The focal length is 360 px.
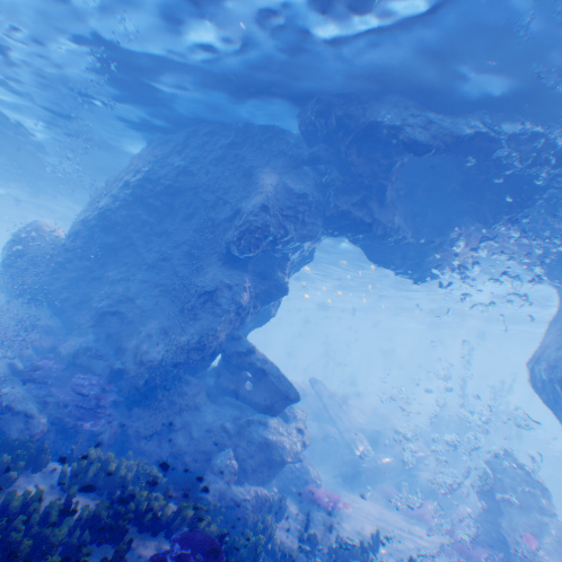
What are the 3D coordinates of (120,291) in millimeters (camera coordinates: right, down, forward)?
(-6164, 404, 13296)

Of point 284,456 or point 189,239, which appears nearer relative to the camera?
point 284,456

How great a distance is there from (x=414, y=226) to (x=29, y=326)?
1518 cm

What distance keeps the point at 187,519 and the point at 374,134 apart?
35.2 feet

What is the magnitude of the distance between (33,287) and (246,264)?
935cm

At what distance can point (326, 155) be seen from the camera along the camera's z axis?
1177cm

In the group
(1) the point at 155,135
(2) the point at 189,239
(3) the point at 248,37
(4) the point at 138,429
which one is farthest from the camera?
(1) the point at 155,135

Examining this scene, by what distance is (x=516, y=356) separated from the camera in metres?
65.4

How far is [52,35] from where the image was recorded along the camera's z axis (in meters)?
10.0

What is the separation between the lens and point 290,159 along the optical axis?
12461 mm

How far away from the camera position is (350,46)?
882 cm

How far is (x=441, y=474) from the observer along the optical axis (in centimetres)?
2062

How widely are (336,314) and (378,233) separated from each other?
50180 millimetres

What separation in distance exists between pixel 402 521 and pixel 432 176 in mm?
14392

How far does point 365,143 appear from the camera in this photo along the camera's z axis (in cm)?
1086

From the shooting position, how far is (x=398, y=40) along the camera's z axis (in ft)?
27.7

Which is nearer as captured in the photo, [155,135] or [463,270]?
[155,135]

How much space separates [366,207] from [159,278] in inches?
309

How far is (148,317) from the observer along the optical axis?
12868mm

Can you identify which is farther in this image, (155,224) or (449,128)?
(155,224)

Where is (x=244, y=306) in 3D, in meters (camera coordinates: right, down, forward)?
(-1.39, 0.92, 13.11)

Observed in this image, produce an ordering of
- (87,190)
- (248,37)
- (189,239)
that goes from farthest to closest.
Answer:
(87,190) > (189,239) > (248,37)

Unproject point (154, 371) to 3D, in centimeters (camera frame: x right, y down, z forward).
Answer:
(-410, 290, 1129)
